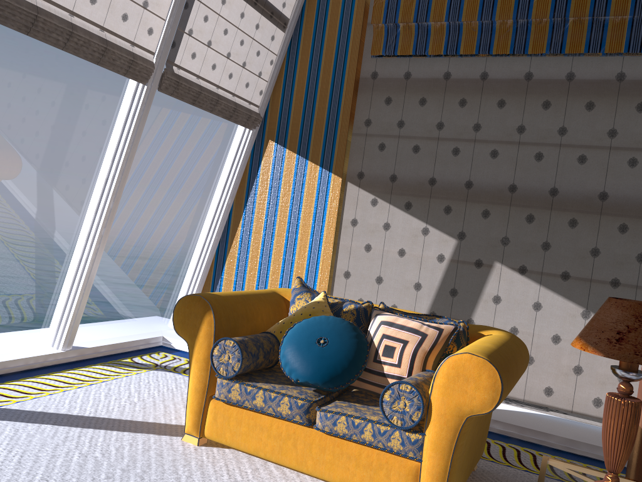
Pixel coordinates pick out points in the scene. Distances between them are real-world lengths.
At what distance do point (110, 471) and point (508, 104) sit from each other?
12.5 feet

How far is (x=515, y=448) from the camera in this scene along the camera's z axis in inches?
147

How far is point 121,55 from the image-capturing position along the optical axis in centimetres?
373

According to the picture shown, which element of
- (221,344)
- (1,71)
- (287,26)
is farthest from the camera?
(1,71)

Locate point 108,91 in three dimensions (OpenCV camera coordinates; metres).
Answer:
(-10.60, -7.33, 26.22)

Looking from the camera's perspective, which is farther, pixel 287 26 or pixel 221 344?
pixel 287 26

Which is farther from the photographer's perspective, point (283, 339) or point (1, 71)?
point (1, 71)

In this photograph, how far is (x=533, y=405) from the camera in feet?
14.5

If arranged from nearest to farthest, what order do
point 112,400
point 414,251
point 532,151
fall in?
point 112,400 → point 532,151 → point 414,251

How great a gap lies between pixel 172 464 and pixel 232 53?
11.0 feet

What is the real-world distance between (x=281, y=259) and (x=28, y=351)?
220 centimetres

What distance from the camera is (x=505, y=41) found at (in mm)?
4461

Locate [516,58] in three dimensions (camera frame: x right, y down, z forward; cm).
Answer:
(148, -152, 449)

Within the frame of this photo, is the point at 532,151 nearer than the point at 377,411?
No

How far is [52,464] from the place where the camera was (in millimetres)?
2619

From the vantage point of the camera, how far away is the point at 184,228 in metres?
29.7

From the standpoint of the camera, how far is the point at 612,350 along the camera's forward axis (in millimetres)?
2071

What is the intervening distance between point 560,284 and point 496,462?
155 cm

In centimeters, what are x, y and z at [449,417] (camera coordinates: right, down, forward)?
(51, 75, 244)

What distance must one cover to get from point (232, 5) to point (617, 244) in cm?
353

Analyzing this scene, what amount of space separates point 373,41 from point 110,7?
2257 mm

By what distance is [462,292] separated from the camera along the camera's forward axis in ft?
15.1

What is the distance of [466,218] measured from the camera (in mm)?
4606
